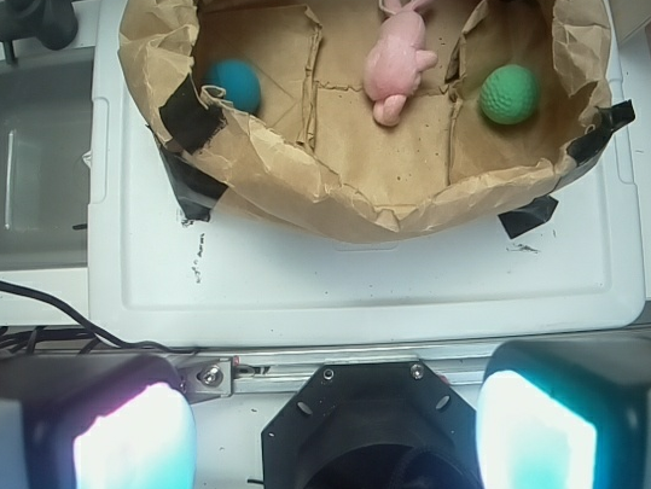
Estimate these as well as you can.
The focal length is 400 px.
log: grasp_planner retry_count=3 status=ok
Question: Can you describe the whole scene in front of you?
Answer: I see a brown paper container held with black tape on top of a white plastic lid or bin. Inside it are a blue ball, a pink animal-shaped toy and a textured green ball. Along the bottom of the view are dark gripper parts with two brightly glowing pads, and there is a metal rail behind them.

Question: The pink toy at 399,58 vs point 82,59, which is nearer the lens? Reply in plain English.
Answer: The pink toy at 399,58, it seems.

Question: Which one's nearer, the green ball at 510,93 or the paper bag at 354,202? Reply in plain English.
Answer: The paper bag sits closer.

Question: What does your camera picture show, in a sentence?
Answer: It shows a few small toys inside a taped brown paper container on a white plastic surface, with my glowing gripper pads in the foreground.

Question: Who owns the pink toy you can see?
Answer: I can't tell from the photo.

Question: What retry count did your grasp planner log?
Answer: The grasp planner logged a retry count of 3.

